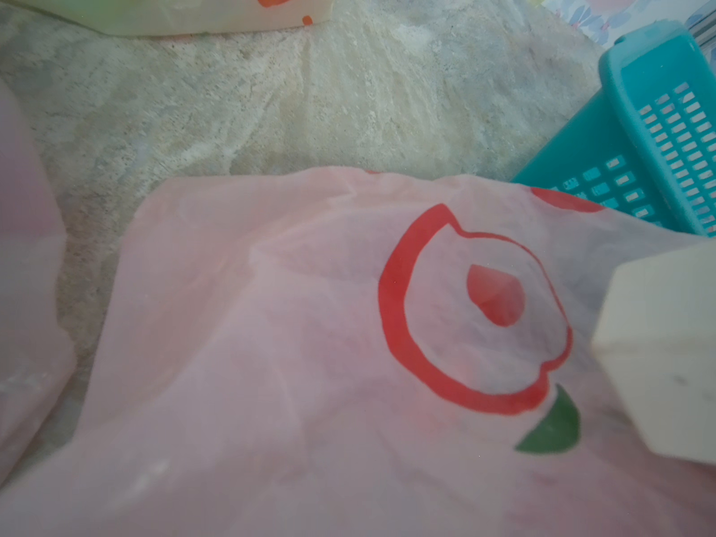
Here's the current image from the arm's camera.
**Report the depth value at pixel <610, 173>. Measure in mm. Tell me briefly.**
Pixel <610, 173> sits 180 millimetres from the camera.

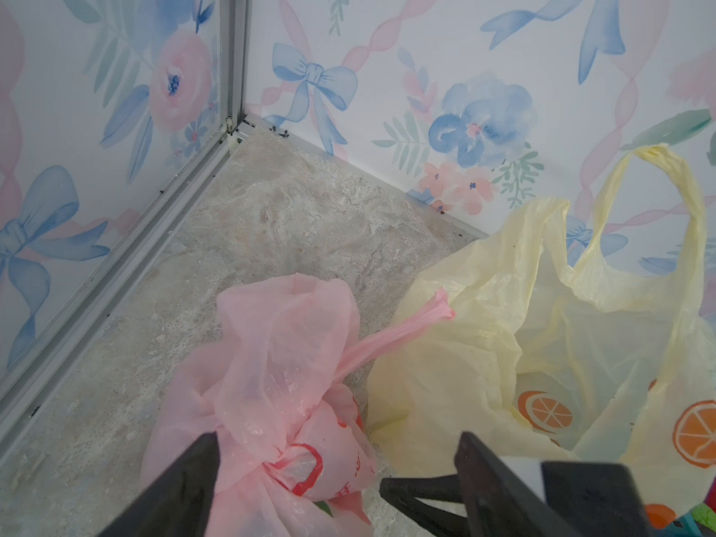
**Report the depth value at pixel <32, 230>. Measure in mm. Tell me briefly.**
Pixel <32, 230> sits 248 millimetres from the camera.

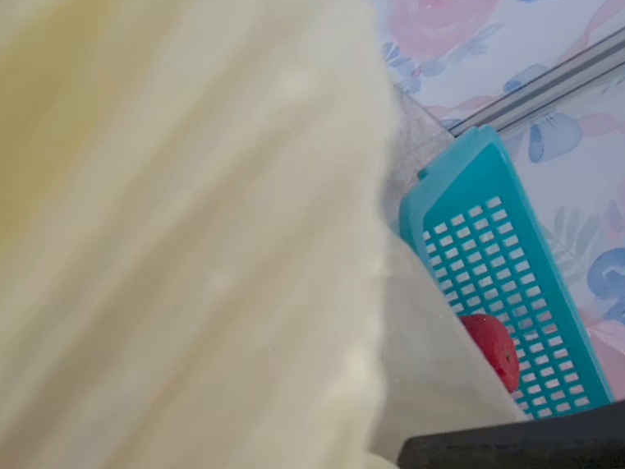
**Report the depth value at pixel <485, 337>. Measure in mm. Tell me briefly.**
Pixel <485, 337> sits 423 millimetres from the camera.

